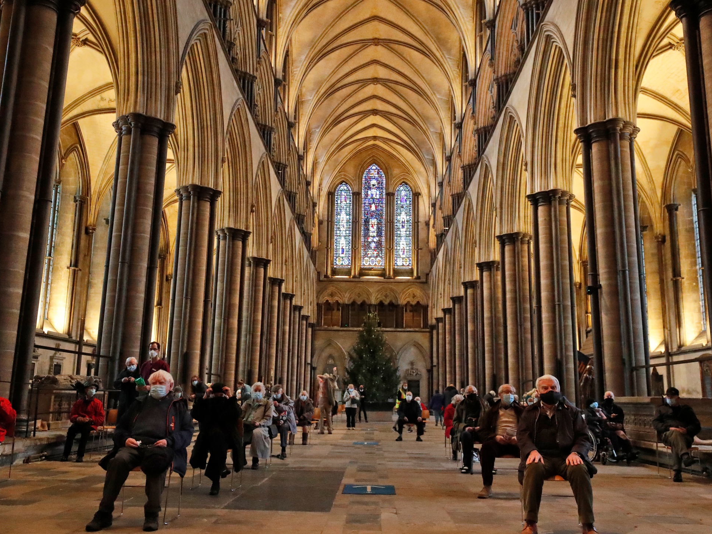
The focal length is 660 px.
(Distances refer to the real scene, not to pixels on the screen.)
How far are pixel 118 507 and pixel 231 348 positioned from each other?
14465mm

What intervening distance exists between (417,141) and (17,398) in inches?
1288

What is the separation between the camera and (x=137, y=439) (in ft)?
15.1

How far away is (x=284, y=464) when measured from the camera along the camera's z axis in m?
8.57

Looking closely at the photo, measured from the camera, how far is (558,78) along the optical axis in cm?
1488

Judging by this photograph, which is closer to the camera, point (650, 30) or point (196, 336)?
point (650, 30)

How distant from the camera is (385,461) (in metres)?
9.14

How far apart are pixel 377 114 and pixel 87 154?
60.2 feet

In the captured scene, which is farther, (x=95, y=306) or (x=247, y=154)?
(x=95, y=306)

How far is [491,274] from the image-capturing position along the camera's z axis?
23.2 metres

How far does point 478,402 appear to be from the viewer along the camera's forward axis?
8842mm

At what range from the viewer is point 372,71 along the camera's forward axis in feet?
112

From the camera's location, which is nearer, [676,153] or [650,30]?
[650,30]

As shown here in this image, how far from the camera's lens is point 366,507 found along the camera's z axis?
516 cm

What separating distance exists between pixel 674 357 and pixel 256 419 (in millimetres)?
19821

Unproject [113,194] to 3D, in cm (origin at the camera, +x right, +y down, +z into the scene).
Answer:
(-437, -131, 1187)

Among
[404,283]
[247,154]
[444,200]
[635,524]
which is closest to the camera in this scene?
[635,524]

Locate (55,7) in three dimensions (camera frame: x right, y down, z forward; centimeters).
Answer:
(-395, -341, 869)

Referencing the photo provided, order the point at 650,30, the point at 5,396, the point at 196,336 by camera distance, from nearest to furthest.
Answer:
the point at 5,396
the point at 650,30
the point at 196,336

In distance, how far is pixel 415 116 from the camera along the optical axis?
3601 centimetres

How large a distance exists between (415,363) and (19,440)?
33.1 meters

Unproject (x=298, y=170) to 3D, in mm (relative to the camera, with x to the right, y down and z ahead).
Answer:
(-2857, -4794, 32581)

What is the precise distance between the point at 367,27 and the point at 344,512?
29.1 meters
